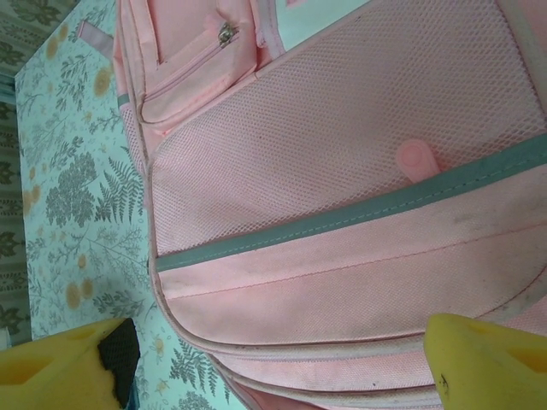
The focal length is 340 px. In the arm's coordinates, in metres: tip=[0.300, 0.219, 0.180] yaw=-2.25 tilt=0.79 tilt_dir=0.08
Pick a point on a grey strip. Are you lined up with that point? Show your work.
Grey strip: pixel (342, 218)
Spot straight below the gripper: (350, 302)
Gap right in the image ≈ -0.002 m
Gap up in the image ≈ 0.034 m
Image right, in the arm's axes = (cos(yaw), sin(yaw)) = (cos(-2.25), sin(-2.25)) = (-0.628, -0.778)
Image up, in the arm's axes = (-sin(yaw), cos(yaw)) = (0.778, -0.628)
Move = gap right × image right + gap up × image up = -0.002 × (-0.628, -0.778) + 0.034 × (0.778, -0.628) = (0.028, -0.020) m
Goal = tip + move = (0.300, 0.219) + (0.028, -0.020) = (0.328, 0.199) m
Length of the move = √(0.028² + (-0.020)²) = 0.034 m
Lined up (within 0.02 m)? 0.034 ≥ 0.02, so no
